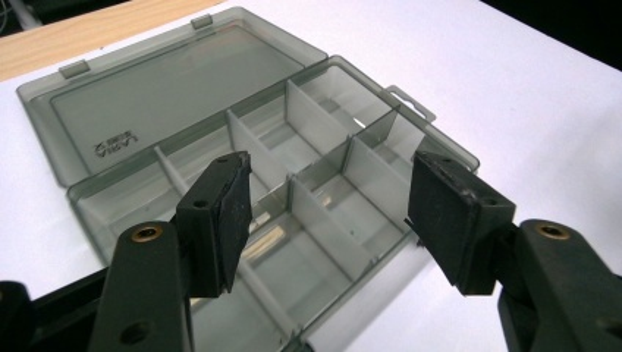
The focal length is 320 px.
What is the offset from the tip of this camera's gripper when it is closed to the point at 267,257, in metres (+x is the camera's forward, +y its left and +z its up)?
(0.079, 0.036, -0.047)

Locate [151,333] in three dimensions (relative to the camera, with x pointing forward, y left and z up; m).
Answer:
(0.047, 0.024, -0.024)

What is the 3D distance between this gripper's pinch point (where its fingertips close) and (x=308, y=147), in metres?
0.130

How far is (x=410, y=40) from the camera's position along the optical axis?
1.093 ft

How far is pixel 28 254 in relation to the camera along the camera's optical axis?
0.180 m

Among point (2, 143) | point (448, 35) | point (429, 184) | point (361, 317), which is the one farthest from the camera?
point (448, 35)

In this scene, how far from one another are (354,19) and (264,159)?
23.3 cm

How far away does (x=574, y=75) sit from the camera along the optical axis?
0.327 meters

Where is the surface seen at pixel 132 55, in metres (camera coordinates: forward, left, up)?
(0.265, 0.149, 0.102)

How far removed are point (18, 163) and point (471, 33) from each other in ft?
1.407

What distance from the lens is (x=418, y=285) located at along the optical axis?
0.190 meters

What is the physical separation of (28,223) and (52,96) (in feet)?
0.330

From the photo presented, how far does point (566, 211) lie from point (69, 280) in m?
0.327

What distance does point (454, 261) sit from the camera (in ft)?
0.279

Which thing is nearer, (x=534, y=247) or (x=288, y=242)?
(x=534, y=247)

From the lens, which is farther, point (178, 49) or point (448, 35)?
point (448, 35)

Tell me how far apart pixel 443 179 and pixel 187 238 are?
0.069m

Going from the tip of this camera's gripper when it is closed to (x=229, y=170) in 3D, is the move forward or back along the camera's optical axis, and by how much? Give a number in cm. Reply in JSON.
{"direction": "back", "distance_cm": 2.1}

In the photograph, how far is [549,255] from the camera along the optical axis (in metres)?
0.063

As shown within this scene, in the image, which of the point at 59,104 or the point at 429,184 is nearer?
the point at 429,184

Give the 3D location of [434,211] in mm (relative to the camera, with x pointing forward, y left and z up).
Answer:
(95, -37, -11)

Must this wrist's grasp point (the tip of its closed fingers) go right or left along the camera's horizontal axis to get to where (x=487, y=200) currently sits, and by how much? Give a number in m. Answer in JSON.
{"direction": "right", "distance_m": 0.034}

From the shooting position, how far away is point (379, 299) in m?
0.183

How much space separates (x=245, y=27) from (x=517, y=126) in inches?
10.36

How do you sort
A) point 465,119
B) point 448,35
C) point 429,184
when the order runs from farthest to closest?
point 448,35 > point 465,119 > point 429,184

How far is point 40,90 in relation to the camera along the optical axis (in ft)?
0.765

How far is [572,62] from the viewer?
0.339 meters
